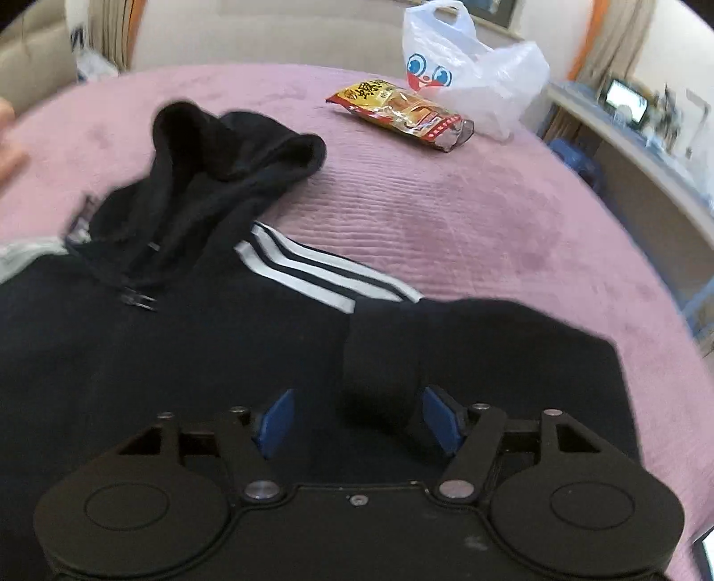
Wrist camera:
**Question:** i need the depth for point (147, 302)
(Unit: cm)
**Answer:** Somewhere near 23 cm.

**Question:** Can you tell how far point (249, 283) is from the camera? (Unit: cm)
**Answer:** Somewhere near 25 cm.

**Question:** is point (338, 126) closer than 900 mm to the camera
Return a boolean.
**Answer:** True

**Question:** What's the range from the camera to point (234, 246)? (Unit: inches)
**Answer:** 10 in or so.

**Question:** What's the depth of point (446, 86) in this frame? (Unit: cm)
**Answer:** Estimated at 66 cm.

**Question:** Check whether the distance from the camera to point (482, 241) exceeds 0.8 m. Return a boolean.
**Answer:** False

